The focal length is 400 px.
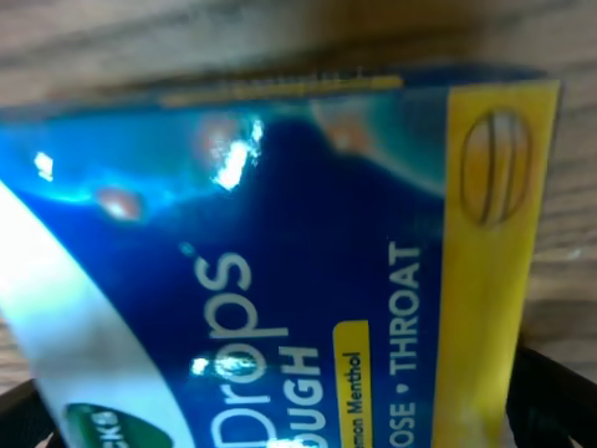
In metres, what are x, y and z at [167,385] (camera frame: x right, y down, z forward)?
(-0.022, 0.026, 0.067)

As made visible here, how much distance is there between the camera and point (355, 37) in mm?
69

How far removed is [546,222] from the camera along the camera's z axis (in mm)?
81

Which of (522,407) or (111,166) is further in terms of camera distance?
(522,407)

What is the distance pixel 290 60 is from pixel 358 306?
4.4 centimetres

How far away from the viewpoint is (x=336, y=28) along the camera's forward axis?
0.224ft

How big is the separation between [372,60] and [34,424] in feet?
0.28

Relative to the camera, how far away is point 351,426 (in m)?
0.07

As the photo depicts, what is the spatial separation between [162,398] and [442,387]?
0.151 ft

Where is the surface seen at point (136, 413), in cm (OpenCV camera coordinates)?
(-2.8, 3.3, 7.0)

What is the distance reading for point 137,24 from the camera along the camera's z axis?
0.230ft

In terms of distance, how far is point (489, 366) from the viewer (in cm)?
6.2

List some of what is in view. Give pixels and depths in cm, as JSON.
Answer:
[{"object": "box", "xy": [285, 237], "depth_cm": 5.4}]

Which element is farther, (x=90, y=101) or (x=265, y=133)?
(x=90, y=101)

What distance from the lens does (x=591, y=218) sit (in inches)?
3.13

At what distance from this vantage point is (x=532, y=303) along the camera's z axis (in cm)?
8.9

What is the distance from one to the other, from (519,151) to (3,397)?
0.09 metres

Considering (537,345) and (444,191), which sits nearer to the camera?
(444,191)
